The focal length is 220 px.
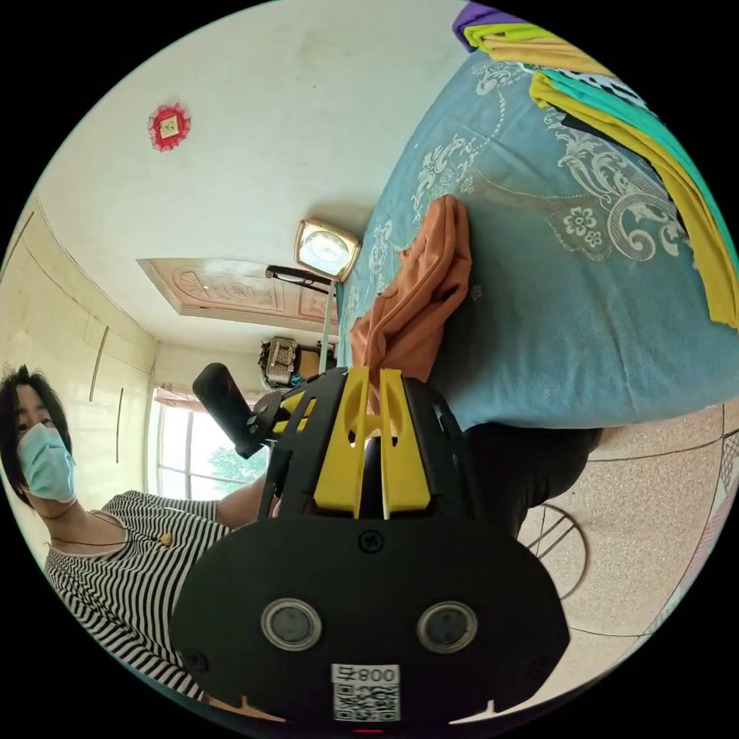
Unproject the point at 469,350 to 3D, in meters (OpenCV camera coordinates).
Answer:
(0.154, -0.039, 0.325)

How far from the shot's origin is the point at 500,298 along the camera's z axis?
0.270m

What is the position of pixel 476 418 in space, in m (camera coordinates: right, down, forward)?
(0.167, 0.069, 0.322)

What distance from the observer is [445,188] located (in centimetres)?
41.5

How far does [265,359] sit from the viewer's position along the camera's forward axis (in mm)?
2868

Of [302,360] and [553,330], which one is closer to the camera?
[553,330]

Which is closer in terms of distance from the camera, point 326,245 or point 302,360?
point 326,245

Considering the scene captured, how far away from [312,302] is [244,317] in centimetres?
101.4

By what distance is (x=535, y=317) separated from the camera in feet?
0.700

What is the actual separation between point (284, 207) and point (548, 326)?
1460mm

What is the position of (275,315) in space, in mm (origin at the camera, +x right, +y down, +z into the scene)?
(-1262, -770, 2596)

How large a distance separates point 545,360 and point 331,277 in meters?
1.583

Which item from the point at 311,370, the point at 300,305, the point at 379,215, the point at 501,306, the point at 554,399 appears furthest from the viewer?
the point at 311,370

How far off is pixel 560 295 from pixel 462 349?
180mm

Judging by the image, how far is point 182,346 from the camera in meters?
3.018

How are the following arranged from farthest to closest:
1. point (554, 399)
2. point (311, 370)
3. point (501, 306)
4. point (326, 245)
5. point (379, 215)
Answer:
point (311, 370) → point (326, 245) → point (379, 215) → point (501, 306) → point (554, 399)

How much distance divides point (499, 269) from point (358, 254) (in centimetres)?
119.7

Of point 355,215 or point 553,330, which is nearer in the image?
point 553,330

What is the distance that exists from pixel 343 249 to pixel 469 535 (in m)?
1.523

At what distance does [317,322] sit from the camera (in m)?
2.757

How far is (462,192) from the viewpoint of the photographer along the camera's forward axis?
1.155 feet

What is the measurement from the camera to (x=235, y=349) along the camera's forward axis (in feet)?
10.896

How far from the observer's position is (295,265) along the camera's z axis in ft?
5.140
